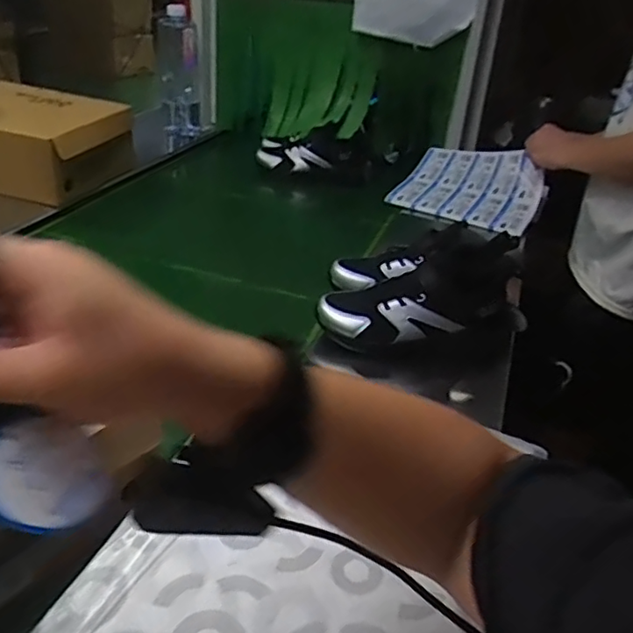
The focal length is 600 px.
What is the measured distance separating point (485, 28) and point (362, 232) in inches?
16.26

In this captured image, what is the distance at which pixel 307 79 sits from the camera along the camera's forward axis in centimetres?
123.6

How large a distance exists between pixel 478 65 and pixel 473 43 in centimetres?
3.7

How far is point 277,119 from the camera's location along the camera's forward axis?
1.301 metres

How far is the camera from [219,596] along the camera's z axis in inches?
15.60

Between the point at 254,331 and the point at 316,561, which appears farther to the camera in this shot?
the point at 254,331

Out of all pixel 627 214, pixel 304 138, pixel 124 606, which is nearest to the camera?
pixel 124 606

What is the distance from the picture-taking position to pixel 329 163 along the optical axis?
1.180 m

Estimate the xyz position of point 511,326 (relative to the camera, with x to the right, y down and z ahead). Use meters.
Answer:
(0.234, 0.012, 0.720)

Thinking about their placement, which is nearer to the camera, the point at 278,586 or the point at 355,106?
the point at 278,586

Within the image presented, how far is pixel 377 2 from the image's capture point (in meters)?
1.090

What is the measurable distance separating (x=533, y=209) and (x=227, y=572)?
2.700 feet

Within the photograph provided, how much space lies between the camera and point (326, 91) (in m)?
1.234

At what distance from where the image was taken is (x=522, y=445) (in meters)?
0.516

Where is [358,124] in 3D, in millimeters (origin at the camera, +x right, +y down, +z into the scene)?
(83, -384, 1198)

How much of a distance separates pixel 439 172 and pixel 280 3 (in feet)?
1.535

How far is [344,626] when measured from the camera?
38.1 cm

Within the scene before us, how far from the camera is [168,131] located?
1.381 metres

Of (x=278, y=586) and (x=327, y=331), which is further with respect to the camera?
(x=327, y=331)

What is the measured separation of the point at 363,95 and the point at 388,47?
0.336 ft

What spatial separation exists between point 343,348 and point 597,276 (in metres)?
0.436

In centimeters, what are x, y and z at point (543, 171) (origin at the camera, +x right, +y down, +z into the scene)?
(36.0, -23.0, 95.3)

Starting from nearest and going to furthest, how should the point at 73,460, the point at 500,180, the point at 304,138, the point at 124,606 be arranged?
the point at 73,460 → the point at 124,606 → the point at 500,180 → the point at 304,138
